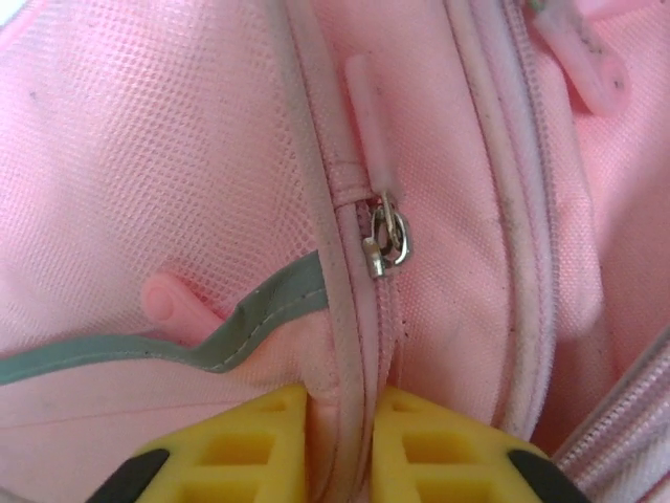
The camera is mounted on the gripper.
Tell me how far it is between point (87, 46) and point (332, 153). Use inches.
2.4 inches
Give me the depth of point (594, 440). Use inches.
2.9 inches
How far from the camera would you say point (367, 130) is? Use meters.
0.077 meters
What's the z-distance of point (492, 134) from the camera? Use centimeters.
7.5 centimeters
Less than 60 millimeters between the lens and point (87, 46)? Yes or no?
No
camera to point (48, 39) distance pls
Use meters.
0.094 meters
